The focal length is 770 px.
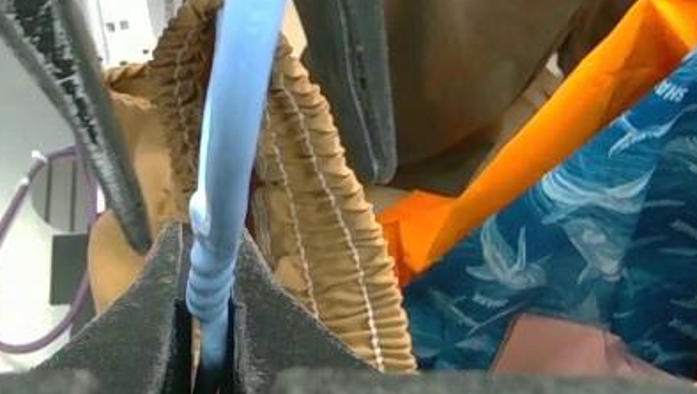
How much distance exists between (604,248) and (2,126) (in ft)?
1.778

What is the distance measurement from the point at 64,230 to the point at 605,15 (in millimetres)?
493

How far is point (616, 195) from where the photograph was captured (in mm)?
459

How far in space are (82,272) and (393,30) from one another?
1.087 feet

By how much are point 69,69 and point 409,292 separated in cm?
45.1

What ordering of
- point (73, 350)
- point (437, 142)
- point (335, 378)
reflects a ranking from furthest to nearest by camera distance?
point (437, 142) → point (73, 350) → point (335, 378)

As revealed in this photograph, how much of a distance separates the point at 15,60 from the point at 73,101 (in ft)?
2.243

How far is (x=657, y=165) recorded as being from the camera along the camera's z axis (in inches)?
18.26

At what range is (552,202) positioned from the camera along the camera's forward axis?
1.539ft

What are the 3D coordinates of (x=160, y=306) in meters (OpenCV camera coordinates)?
(-0.024, 0.014, 0.096)

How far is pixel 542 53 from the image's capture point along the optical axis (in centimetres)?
66.5

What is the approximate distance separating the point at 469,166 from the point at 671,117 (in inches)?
12.89

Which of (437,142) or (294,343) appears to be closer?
(294,343)

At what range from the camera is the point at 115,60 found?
531 millimetres

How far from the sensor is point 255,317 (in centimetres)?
9.5

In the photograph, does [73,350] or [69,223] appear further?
[69,223]

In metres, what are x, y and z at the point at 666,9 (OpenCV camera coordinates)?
(0.151, -0.092, 0.399)

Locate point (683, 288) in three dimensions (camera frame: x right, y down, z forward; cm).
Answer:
(23.3, 6.4, 59.6)

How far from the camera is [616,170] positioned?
44.2cm

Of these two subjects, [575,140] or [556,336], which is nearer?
[575,140]

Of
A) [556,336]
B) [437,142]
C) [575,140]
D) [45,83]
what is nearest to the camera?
[45,83]

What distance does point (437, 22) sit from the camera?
58.5cm

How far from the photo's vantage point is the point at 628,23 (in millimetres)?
412
